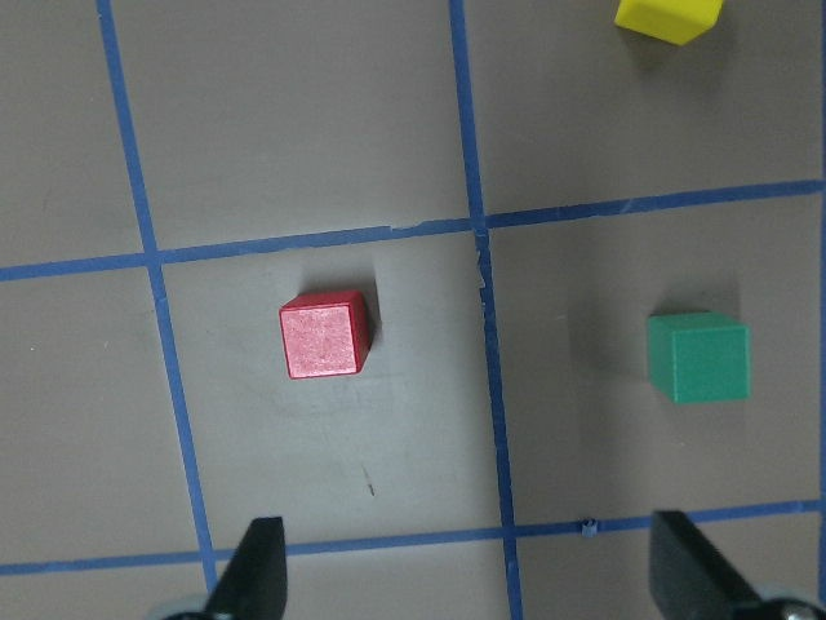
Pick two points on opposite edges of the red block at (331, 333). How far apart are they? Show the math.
Real size ≈ 6.2 cm
Endpoints: (282, 338), (369, 330)
Apparent size = √((369 - 282)² + (338 - 330)²) = 87 px
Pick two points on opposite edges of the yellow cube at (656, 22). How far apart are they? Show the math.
Real size ≈ 6.1 cm
Endpoints: (614, 22), (715, 22)
Apparent size = 715 - 614 = 101 px
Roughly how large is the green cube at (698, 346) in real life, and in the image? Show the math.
Real size ≈ 6.3 cm
Endpoints: (697, 313), (700, 402)
Apparent size = √((700 - 697)² + (402 - 313)²) = 89 px
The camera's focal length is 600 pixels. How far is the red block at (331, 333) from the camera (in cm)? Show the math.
Distance = focal length · real size / apparent size = 600 · 6.2 / 87 = 42.8 cm
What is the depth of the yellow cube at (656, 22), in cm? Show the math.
Distance = focal length · real size / apparent size = 600 · 6.1 / 101 = 36.2 cm
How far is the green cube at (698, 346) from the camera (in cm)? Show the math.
Distance = focal length · real size / apparent size = 600 · 6.3 / 89 = 42.5 cm
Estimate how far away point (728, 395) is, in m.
0.39
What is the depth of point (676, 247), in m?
0.42
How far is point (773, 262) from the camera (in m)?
0.42
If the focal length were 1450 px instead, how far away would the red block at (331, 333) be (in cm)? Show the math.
Distance = focal length · real size / apparent size = 1450 · 6.2 / 87 = 103.3 cm
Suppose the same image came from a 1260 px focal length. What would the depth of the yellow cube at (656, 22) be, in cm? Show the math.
Distance = focal length · real size / apparent size = 1260 · 6.1 / 101 = 76.1 cm
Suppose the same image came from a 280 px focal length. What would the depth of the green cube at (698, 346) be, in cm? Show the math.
Distance = focal length · real size / apparent size = 280 · 6.3 / 89 = 19.8 cm
